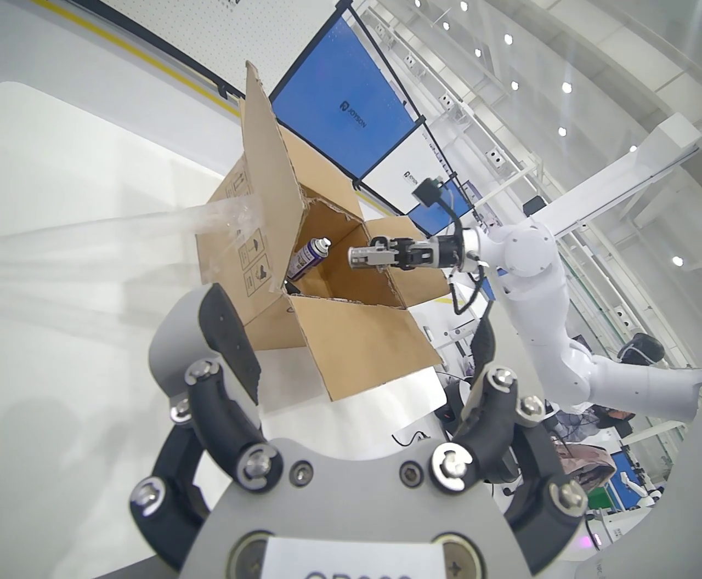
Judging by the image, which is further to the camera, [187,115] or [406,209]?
[406,209]

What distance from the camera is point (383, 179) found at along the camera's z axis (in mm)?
3515

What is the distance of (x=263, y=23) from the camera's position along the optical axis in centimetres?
170.8

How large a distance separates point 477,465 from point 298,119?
293.2 cm

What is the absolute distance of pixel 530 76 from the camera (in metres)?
5.062

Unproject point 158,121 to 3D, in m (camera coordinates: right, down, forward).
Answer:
(-1.098, -0.925, 1.368)

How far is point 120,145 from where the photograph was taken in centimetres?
39.9

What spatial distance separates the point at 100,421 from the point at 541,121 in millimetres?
7573

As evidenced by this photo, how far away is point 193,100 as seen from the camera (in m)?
1.712

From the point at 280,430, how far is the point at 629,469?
20.162 feet

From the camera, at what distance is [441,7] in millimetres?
5087

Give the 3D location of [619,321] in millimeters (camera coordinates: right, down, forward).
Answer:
(5599, 686, 5269)

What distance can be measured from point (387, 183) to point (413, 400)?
11.281ft

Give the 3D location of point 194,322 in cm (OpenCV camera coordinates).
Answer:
(-5.2, 1.1, 8.2)

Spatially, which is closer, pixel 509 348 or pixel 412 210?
pixel 509 348

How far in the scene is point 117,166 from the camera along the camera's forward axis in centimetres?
37.6

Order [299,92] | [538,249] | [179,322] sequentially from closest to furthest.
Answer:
[179,322] → [538,249] → [299,92]

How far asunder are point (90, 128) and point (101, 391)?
404 millimetres

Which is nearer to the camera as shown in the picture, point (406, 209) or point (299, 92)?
point (299, 92)

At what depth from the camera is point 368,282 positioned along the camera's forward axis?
22.80 inches

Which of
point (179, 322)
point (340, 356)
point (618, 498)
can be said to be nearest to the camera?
point (179, 322)

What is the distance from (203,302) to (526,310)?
0.472 meters

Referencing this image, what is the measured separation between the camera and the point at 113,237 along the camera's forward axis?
32.4cm
